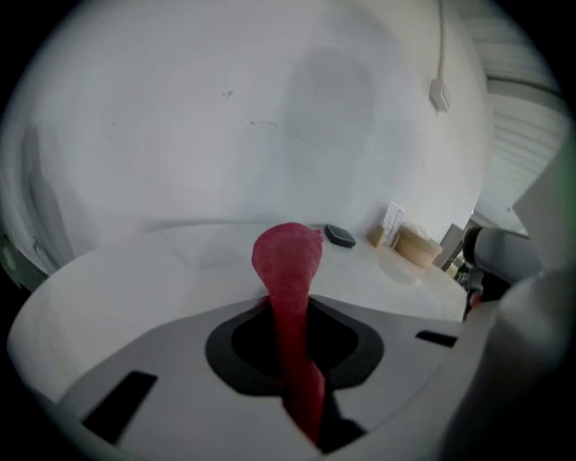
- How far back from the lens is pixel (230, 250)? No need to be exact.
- 18 cm
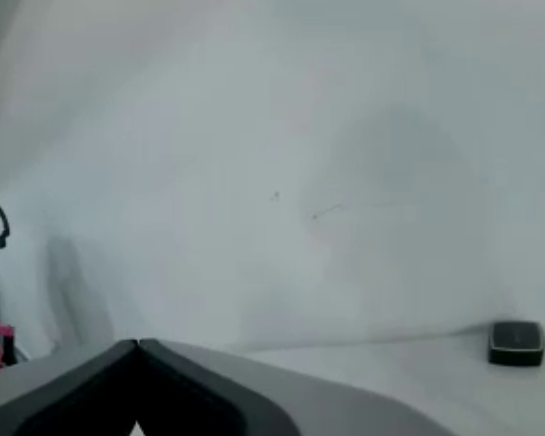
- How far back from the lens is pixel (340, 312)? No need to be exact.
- 44 cm
